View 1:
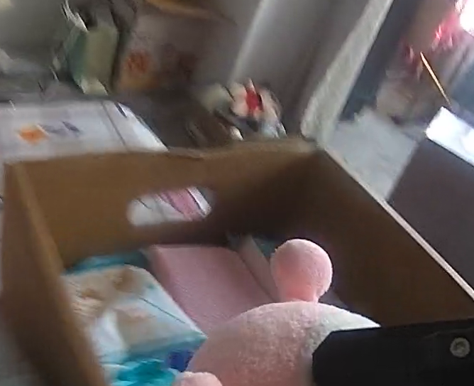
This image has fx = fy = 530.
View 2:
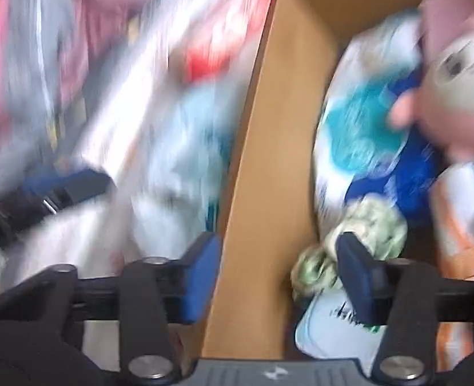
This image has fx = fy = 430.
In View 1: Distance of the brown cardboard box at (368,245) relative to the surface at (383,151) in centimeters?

189.6 cm

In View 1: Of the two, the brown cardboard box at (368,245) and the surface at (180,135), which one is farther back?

The surface at (180,135)

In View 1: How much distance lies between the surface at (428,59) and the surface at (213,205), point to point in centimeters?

253.8 cm

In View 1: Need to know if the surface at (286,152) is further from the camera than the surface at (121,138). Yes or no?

No

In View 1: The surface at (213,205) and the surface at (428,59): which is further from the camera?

The surface at (428,59)

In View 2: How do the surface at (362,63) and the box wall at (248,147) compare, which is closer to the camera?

The box wall at (248,147)

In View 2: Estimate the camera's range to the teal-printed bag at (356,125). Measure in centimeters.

31.9 cm

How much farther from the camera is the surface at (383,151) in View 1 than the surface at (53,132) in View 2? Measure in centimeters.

117.9 cm

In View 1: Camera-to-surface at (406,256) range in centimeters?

39.9 cm

